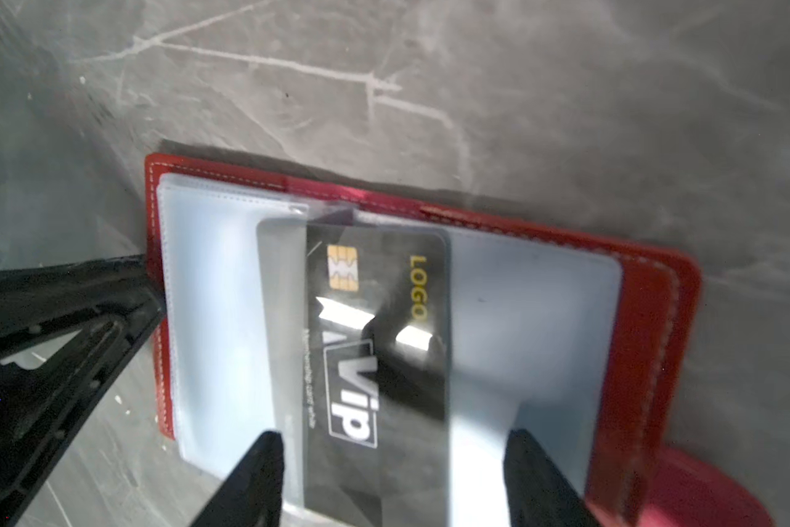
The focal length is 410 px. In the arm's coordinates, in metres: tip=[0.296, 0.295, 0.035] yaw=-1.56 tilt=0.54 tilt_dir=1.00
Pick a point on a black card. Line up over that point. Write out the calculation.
Black card: pixel (381, 370)
Going straight down, the gripper lands at: (409, 416)
Offset right in the picture ≈ -0.008 m
Offset up in the picture ≈ 0.010 m
Picture right, in the arm's axes = (cos(yaw), sin(yaw)) = (cos(-1.56), sin(-1.56)) = (0.011, -1.000)
Picture up, in the arm's axes = (-sin(yaw), cos(yaw)) = (1.000, 0.011)
Move = offset right × picture right + offset up × picture up = -0.008 × (0.011, -1.000) + 0.010 × (1.000, 0.011) = (0.010, 0.008) m
New position = tip + move = (0.296, 0.295) + (0.010, 0.008) = (0.306, 0.303) m
Length of the move = √(0.010² + 0.008²) = 0.013 m
Lined up before the move (within 0.02 m)? 0.013 < 0.02, so yes
